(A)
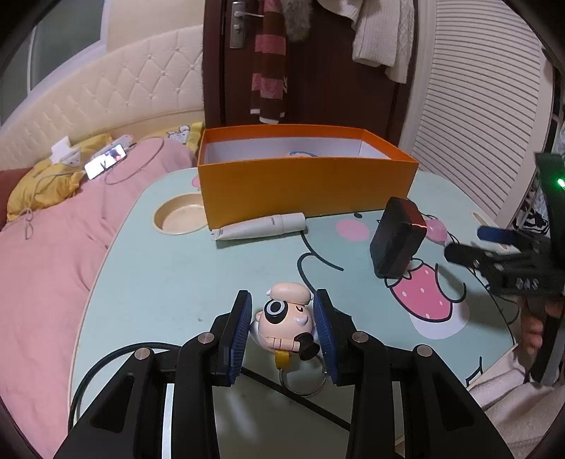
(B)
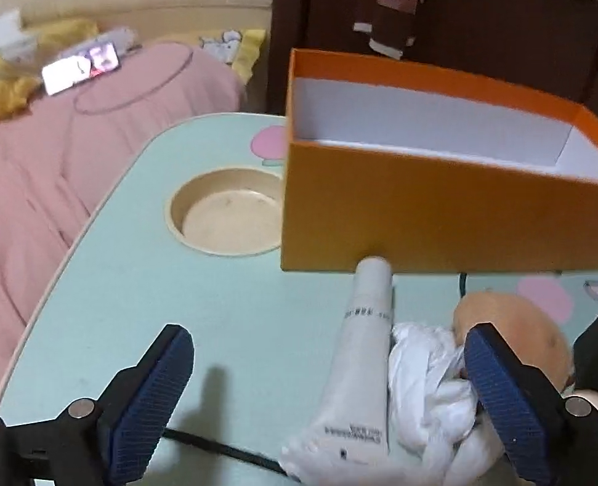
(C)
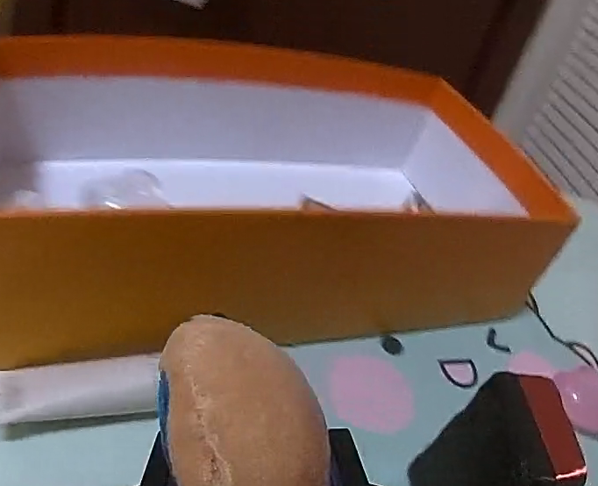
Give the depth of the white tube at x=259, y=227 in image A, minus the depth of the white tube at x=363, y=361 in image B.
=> 2.5 inches.
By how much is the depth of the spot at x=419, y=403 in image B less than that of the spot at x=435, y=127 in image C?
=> 7.8 inches.
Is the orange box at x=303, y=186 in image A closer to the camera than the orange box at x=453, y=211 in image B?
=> No.
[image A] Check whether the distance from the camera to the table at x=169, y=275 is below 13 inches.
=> Yes.
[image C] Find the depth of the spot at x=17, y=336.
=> Approx. 5.7 inches.
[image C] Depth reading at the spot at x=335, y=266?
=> Approx. 6.9 inches.
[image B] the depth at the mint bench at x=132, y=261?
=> Approx. 6.9 inches.
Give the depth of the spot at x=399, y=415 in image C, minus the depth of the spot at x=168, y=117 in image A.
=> -17.0 inches.
